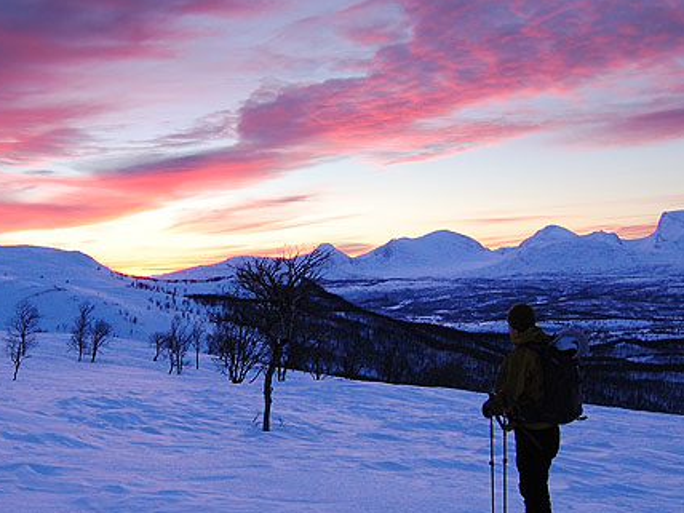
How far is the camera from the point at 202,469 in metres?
11.0

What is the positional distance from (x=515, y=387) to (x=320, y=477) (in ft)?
17.6

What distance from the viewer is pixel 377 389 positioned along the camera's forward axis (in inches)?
1205

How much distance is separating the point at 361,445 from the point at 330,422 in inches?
177

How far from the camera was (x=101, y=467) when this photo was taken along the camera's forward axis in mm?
10436

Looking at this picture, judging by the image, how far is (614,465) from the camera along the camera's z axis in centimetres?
1381

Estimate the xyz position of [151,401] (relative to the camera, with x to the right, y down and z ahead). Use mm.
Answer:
(-6169, 4726, 20184)

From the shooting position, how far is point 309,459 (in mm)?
12695

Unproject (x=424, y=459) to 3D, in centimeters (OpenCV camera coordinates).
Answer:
(154, 403, 1325)

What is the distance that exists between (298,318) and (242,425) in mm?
4200

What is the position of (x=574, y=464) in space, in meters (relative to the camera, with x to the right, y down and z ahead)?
(4.44, 4.11, 13.70)

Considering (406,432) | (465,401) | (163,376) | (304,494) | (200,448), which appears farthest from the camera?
(163,376)

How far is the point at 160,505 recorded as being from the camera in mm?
8039

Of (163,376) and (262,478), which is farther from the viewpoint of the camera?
(163,376)

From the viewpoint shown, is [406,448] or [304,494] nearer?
[304,494]

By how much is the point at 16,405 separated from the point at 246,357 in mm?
25570

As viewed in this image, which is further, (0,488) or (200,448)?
(200,448)

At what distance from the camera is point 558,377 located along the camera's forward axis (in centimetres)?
646

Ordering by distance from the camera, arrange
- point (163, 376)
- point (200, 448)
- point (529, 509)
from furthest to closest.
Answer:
point (163, 376)
point (200, 448)
point (529, 509)

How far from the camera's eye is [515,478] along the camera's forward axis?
465 inches

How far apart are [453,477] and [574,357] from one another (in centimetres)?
570

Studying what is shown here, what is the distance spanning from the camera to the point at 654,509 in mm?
9882

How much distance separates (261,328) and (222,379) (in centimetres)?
3267
